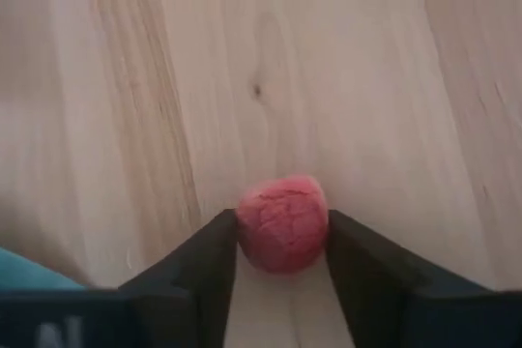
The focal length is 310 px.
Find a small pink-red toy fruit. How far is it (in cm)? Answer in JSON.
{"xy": [282, 224], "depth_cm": 9.0}
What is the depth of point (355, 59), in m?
0.106
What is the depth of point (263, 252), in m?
0.092
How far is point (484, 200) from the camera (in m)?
0.100
